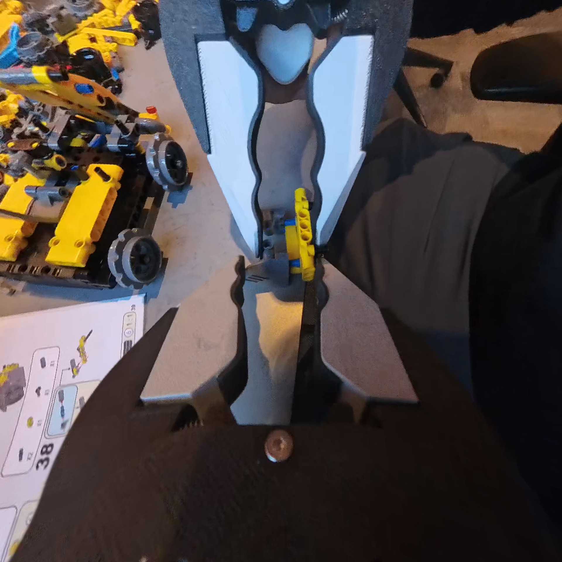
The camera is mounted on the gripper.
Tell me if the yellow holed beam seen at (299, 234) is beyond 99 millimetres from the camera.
Yes.

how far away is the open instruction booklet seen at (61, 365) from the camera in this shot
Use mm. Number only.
158

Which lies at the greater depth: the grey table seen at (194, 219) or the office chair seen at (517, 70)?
office chair

